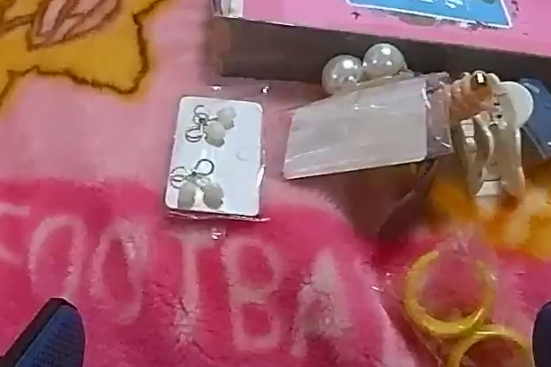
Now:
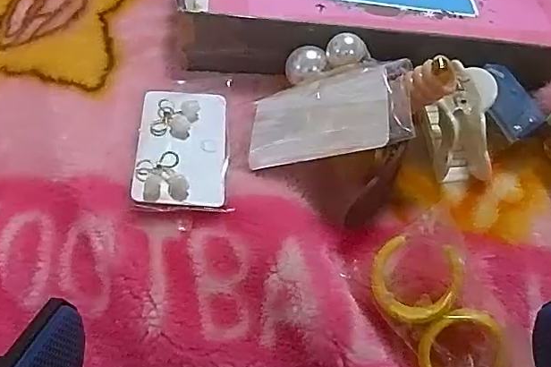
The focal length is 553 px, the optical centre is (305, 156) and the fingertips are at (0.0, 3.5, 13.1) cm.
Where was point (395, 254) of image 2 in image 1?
[428, 269]
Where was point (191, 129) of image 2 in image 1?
[227, 136]
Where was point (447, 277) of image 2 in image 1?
[479, 292]
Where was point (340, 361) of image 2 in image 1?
out of view
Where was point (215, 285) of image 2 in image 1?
[247, 295]
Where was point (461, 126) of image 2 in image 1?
[495, 141]
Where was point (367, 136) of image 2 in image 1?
[404, 150]
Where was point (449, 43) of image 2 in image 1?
[482, 55]
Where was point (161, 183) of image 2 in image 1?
[196, 191]
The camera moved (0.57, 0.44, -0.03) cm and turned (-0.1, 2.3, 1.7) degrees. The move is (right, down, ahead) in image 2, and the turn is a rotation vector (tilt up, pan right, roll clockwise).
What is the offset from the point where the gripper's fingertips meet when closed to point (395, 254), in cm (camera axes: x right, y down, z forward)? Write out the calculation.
Same point in image 1: (428, 269)
Lens distortion: too large to triangulate
Depth ~ 22.1 cm
Right of the camera = (x - centre x) * depth / focal length = (395 - 305) * 22.1 / 553 = 3.6 cm
Down from the camera = (y - centre y) * depth / focal length = (254 - 156) * 22.1 / 553 = 3.9 cm
Offset = (right, down, depth) - fingertips = (3.6, 3.9, 22.1) - (0.0, 3.5, 13.1) = (3.6, 0.4, 9.0) cm
Between the fingers? no
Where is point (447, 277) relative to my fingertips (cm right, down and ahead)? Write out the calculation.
Same point in image 1: (479, 292)
Lens distortion: too large to triangulate
Depth ~ 21.5 cm
Right of the camera ~ 5.8 cm
Down from the camera ~ 4.9 cm
Offset = (right, down, depth) - fingertips = (5.8, 4.9, 21.5) - (0.0, 3.5, 13.1) = (5.8, 1.4, 8.4) cm
Between the fingers? no
